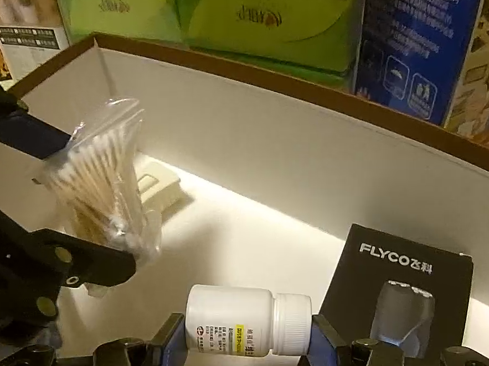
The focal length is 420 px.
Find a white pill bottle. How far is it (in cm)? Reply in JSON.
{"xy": [227, 320], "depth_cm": 12.6}
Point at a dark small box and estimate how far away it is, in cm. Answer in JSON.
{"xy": [397, 290], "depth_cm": 21.2}
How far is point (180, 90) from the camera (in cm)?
26.4
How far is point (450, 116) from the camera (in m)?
0.254
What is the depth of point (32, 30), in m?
0.356
